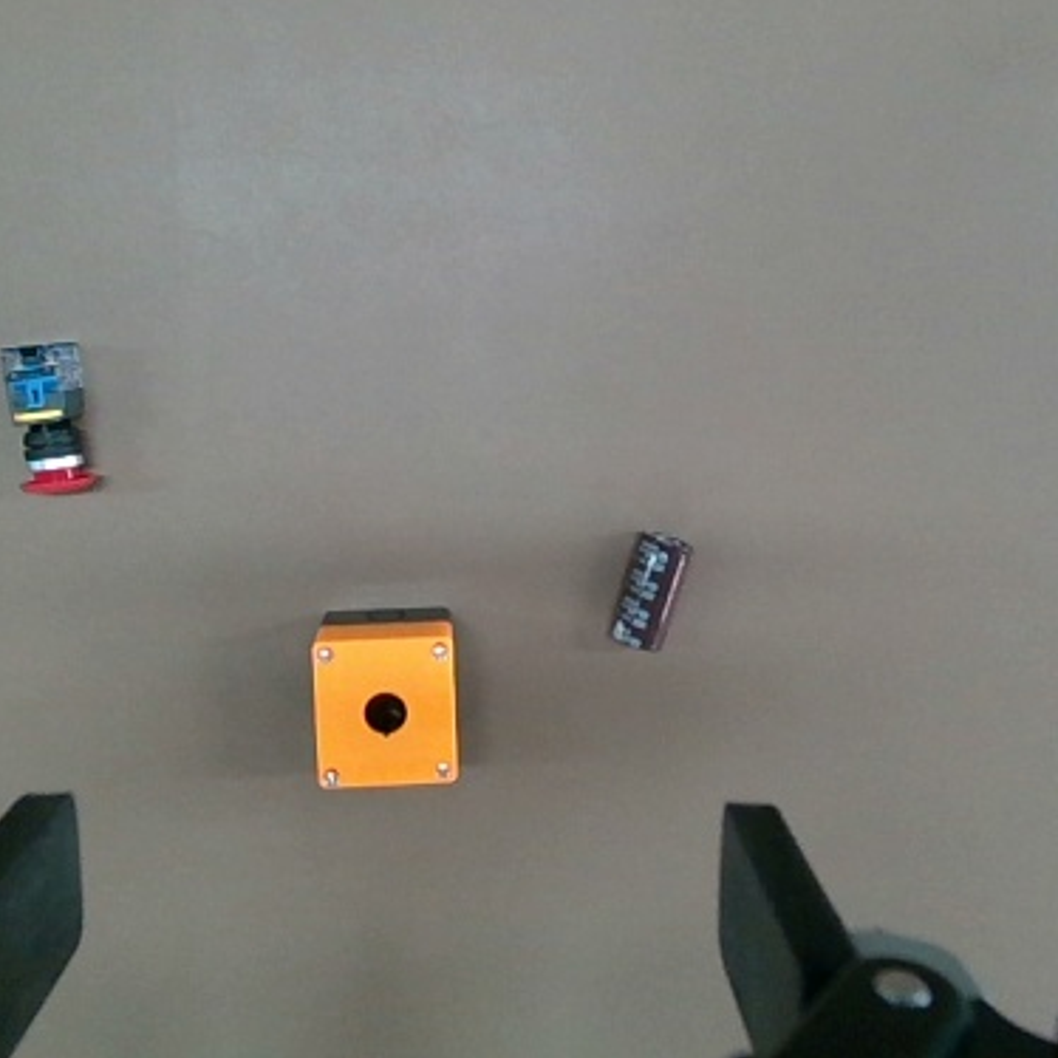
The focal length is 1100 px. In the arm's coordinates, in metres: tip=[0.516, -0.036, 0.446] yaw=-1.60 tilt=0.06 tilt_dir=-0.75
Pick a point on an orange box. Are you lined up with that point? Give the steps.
Orange box: at (383, 666)
Spot straight below the gripper: (421, 484)
Error right in the image ≈ -0.021 m
Error up in the image ≈ -0.087 m
Image right, in the arm's axes = (cos(yaw), sin(yaw)) = (cos(-1.60), sin(-1.60)) = (-0.029, -1.000)
Image up, in the arm's axes = (-sin(yaw), cos(yaw)) = (1.000, -0.029)
Move = error right × image right + error up × image up = -0.021 × (-0.029, -1.000) + (-0.087) × (1.000, -0.029) = (-0.086, 0.024) m
New position = tip + move = (0.516, -0.036) + (-0.086, 0.024) = (0.430, -0.012) m
Distance to move = √((-0.086)² + 0.024²) = 0.089 m
Lined up (within 0.02 m)? 0.089 ≥ 0.02, so no
